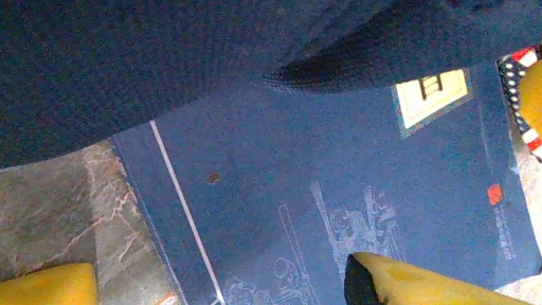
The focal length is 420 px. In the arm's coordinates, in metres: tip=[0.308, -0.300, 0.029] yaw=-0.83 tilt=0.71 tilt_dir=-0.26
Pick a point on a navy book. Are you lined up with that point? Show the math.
Navy book: pixel (262, 183)
Spot straight below the gripper: (193, 256)
Error right in the image: about 0.021 m
Error up in the image: about 0.016 m
Image right, in the arm's axes = (cos(yaw), sin(yaw)) = (cos(-0.83), sin(-0.83)) = (0.675, -0.738)
Image up, in the arm's axes = (-sin(yaw), cos(yaw)) = (0.738, 0.675)
Move = error right * image right + error up * image up = 0.021 * (0.675, -0.738) + 0.016 * (0.738, 0.675) = (0.026, -0.005) m
New position = tip + move = (0.308, -0.300) + (0.026, -0.005) = (0.334, -0.305) m
Length of the move = sqrt(0.026^2 + (-0.005)^2) = 0.026 m
Lined up (within 0.02 m)? 0.026 >= 0.02, so no
